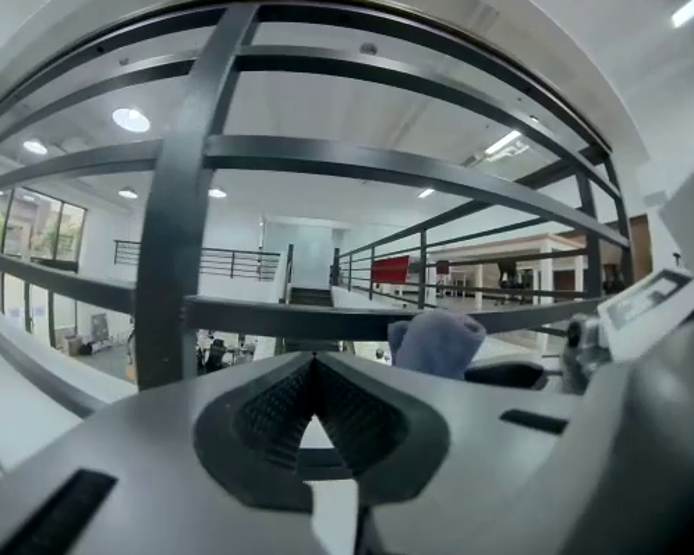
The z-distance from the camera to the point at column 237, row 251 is 233.9 in.
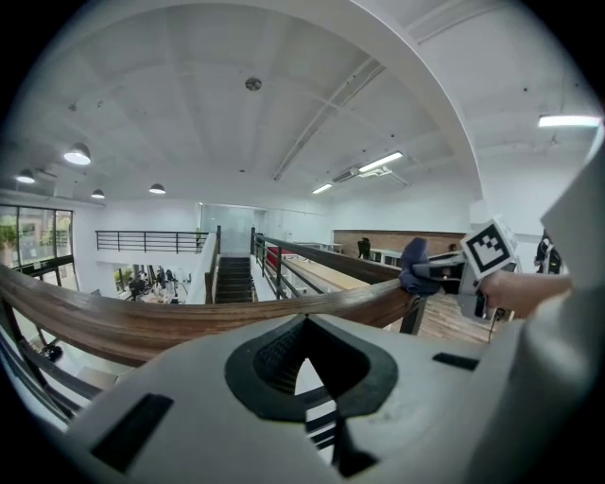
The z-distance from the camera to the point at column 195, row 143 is 124.2 in.
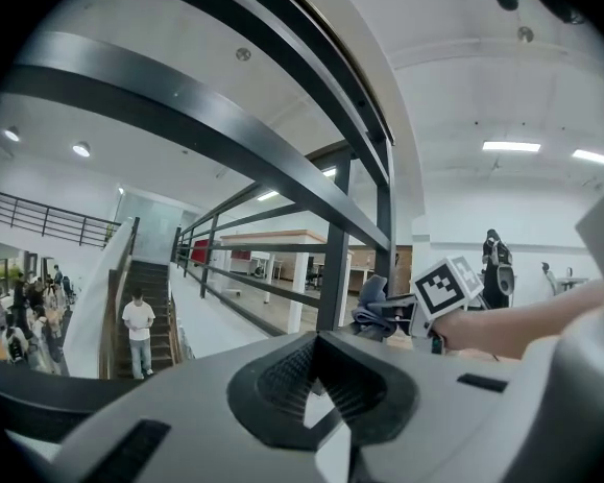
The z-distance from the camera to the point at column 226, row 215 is 239.6 in.
